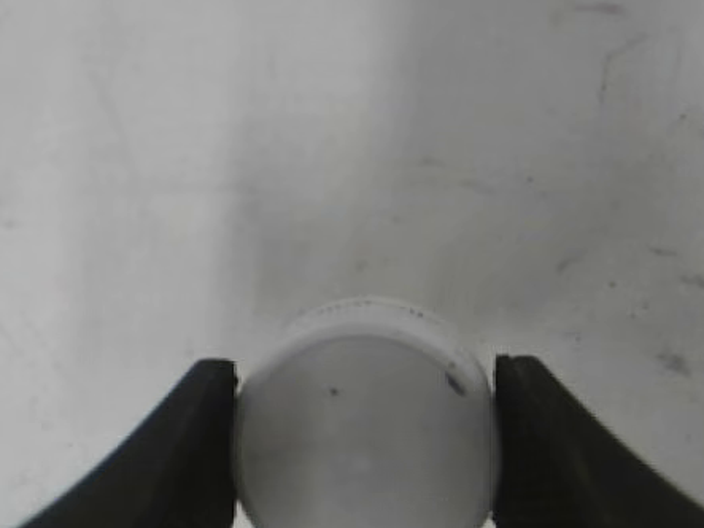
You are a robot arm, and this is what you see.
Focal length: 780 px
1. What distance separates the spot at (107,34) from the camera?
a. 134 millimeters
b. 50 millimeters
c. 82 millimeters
a
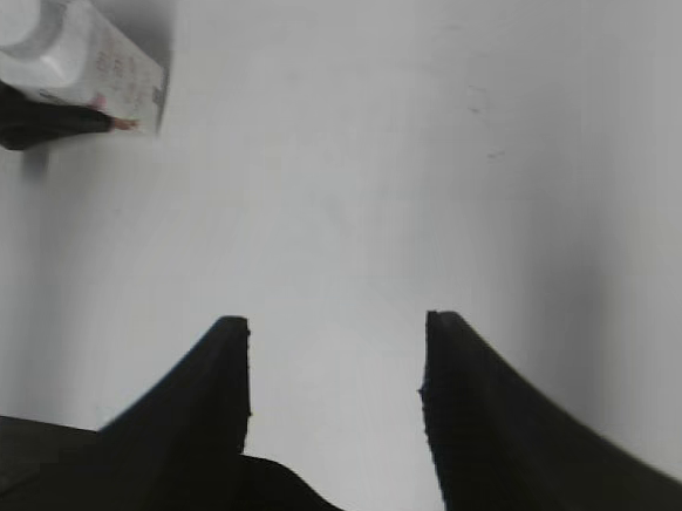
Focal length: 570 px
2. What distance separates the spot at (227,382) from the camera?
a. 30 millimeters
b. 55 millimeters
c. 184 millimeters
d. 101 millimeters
d
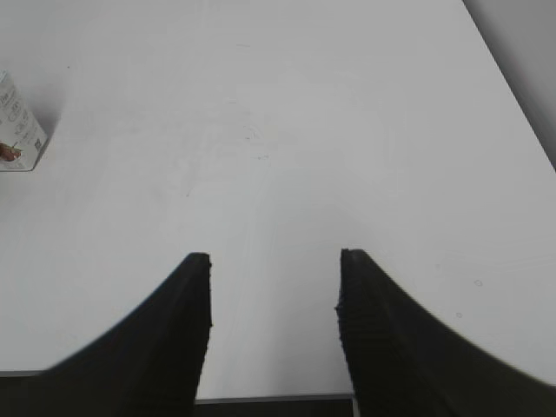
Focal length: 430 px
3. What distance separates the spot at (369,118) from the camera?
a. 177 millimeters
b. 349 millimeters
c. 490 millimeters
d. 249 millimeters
c
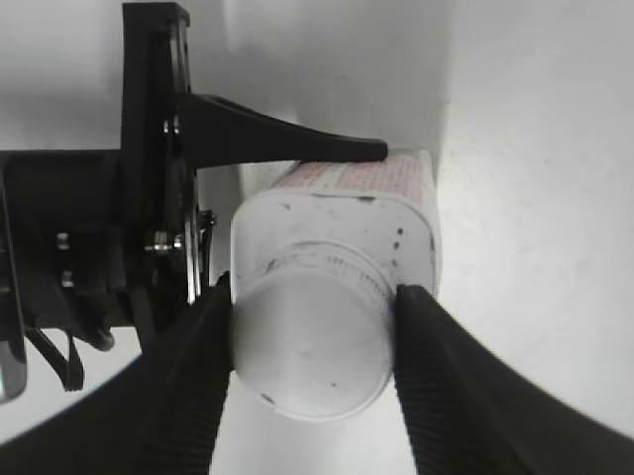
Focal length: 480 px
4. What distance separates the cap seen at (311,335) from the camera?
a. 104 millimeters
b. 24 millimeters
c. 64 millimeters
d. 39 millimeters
a
